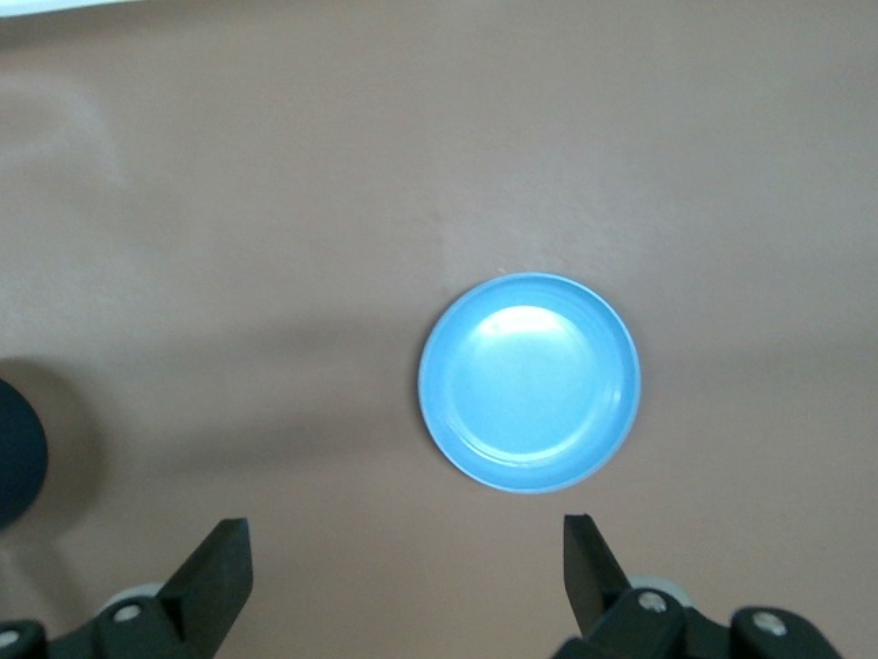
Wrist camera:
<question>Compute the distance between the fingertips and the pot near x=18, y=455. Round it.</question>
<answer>18 in</answer>
